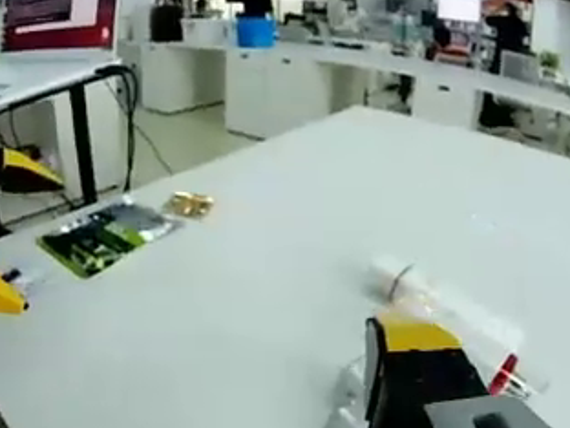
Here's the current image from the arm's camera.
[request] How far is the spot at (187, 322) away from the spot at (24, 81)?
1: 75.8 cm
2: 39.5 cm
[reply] 2
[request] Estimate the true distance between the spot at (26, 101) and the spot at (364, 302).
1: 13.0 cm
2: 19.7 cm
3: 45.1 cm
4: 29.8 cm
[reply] 3
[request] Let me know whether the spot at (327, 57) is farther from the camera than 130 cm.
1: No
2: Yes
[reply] 2
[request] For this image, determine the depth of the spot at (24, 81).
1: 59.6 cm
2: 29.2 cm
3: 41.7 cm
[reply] 3
